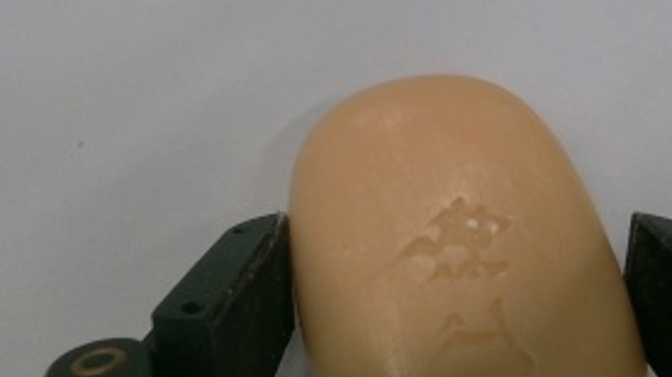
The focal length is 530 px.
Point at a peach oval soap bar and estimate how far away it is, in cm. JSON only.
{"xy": [463, 310], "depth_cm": 7.6}
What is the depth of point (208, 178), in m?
0.116
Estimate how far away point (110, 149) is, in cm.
11.7
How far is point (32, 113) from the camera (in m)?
0.119
